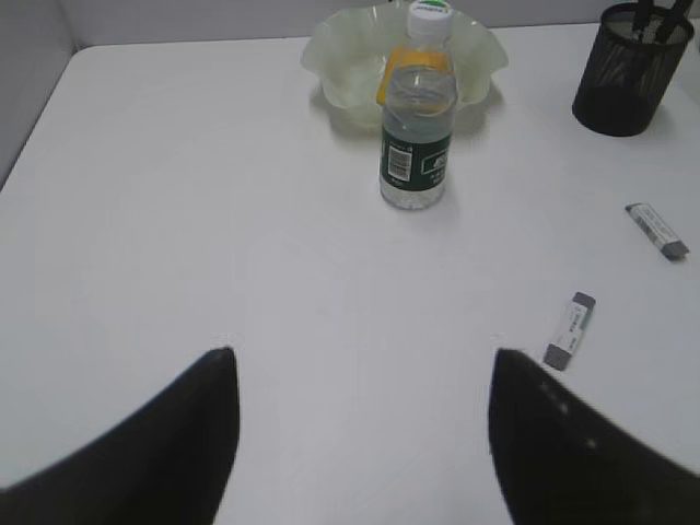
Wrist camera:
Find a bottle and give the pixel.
(416,115)
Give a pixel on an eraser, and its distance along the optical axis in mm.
(571,329), 387 millimetres
